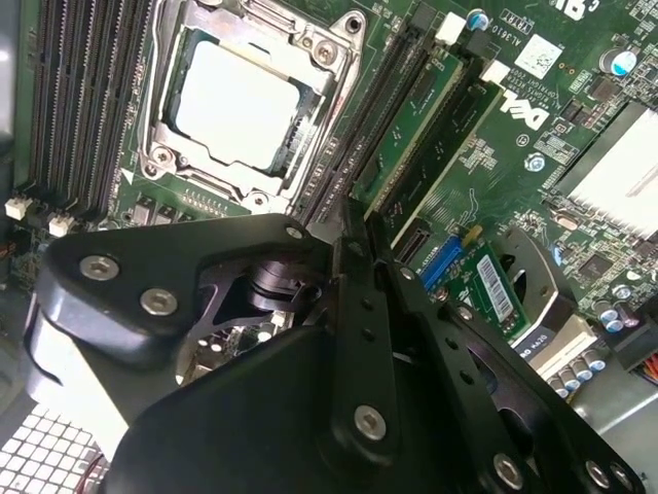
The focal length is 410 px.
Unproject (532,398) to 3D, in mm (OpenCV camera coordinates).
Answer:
(49, 37, 97)

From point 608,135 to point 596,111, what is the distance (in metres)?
0.01

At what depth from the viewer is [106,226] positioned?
0.668ft

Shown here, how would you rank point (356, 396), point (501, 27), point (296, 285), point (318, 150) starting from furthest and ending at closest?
point (318, 150) > point (501, 27) > point (296, 285) > point (356, 396)

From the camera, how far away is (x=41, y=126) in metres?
0.18

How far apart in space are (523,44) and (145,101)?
151mm

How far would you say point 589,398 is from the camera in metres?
0.23

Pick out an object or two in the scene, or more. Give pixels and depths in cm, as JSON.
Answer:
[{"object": "dull silver metal processor lid", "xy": [239, 103], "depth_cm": 16.1}]

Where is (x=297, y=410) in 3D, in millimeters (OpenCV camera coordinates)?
(-5, 28, 69)

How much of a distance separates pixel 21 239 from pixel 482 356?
0.760ft

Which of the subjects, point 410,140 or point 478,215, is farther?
point 478,215

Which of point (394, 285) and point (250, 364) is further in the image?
point (394, 285)

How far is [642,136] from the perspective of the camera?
0.15 meters

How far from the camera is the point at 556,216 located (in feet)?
0.60

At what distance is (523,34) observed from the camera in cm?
14.7

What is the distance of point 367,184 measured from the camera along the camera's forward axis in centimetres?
17.1

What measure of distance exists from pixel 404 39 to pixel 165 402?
0.469 feet

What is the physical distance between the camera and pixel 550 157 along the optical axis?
0.17 m
